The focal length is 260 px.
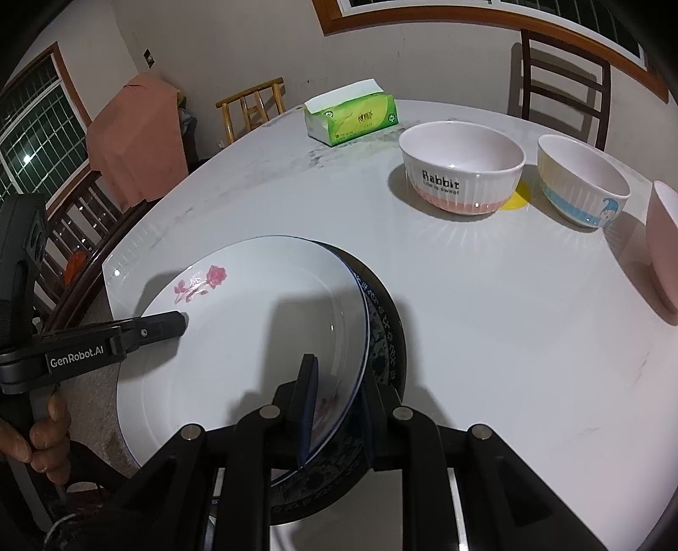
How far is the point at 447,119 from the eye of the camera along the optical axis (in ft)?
1.167

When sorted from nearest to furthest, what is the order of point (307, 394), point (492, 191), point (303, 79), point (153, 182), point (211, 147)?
point (307, 394) → point (492, 191) → point (303, 79) → point (153, 182) → point (211, 147)

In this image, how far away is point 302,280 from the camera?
0.166m

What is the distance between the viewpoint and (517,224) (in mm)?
188

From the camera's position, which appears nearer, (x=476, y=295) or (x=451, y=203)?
(x=476, y=295)

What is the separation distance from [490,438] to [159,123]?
2315 mm

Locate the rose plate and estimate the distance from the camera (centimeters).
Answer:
(245,339), 16.7 centimeters

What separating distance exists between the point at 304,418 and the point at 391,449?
29 mm

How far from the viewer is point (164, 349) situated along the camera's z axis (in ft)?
0.524

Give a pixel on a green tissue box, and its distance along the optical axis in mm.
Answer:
[351,115], 324 mm

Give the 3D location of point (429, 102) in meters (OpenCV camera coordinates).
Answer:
(0.209, -0.423, 0.434)

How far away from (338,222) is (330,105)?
237 mm

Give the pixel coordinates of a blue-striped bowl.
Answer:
(580, 182)

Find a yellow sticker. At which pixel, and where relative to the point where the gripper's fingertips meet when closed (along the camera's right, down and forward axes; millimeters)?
(519, 197), offset (190, -136, 77)

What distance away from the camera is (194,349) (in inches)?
6.49

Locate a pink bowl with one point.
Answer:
[663, 241]

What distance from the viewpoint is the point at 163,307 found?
0.568 feet

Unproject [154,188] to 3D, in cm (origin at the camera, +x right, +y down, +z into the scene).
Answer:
(-146.1, -85.1, 161.7)

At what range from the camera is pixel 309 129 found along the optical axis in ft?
1.265

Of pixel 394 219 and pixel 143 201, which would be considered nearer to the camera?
pixel 394 219

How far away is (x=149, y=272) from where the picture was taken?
0.296m

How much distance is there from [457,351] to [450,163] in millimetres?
194
